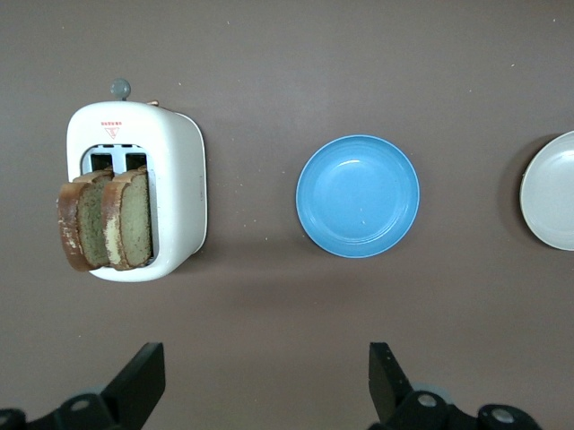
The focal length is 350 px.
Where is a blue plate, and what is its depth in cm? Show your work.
Pixel: (357, 187)
Opposite edges: (296, 196), (419, 196)
Size in the image = 419 - 296 = 123 px
Real size ≈ 19.8 cm
Depth = focal length * real size / size in the image = 350 * 19.8 / 123 = 56.3 cm
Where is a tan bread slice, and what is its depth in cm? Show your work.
Pixel: (81, 224)
Opposite edges: (80, 271), (85, 174)
Size in the image = sqrt((85 - 80)^2 + (271 - 174)^2) = 97 px
Real size ≈ 10.6 cm
Depth = focal length * real size / size in the image = 350 * 10.6 / 97 = 38.2 cm
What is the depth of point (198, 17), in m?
0.53
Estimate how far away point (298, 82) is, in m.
0.55
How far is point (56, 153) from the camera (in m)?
0.56
